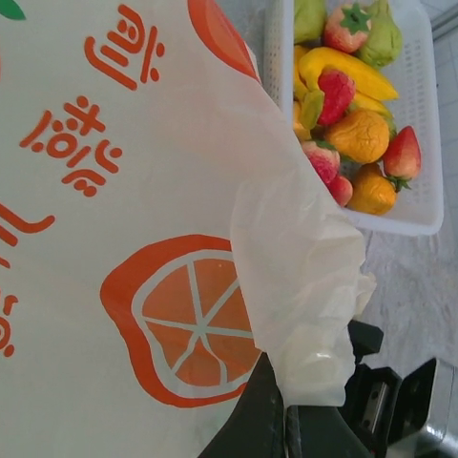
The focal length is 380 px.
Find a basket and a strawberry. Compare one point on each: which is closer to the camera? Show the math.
Basket: at (416, 215), depth ≈ 50.1 cm
Strawberry: at (348, 24), depth ≈ 42.7 cm
Depths: 42.7 < 50.1
Closer: strawberry
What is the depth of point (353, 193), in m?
0.51
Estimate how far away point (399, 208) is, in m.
0.52
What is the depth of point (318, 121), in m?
0.44
